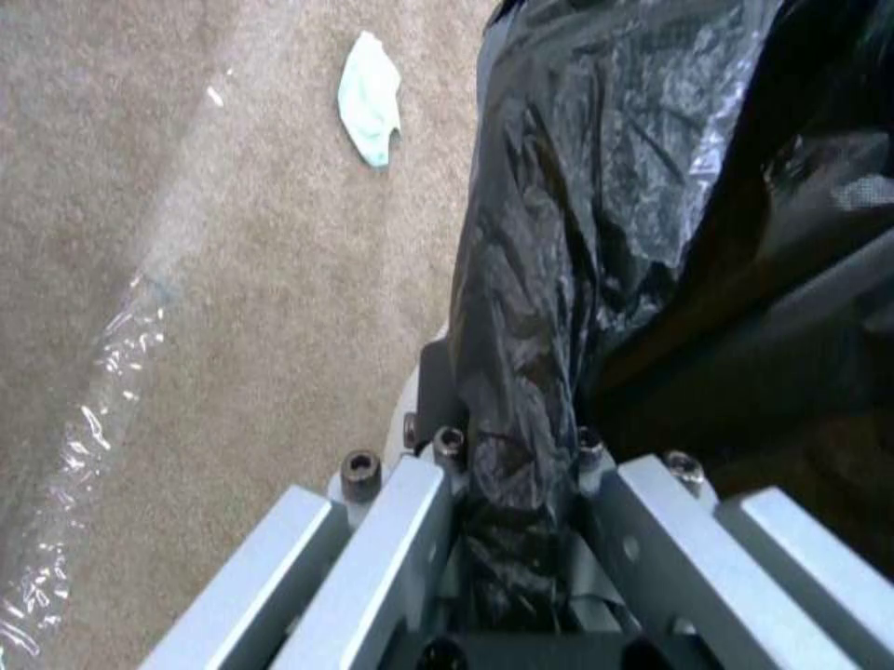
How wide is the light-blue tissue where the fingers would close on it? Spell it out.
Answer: seven centimetres
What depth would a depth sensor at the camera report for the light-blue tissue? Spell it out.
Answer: fifty-two centimetres
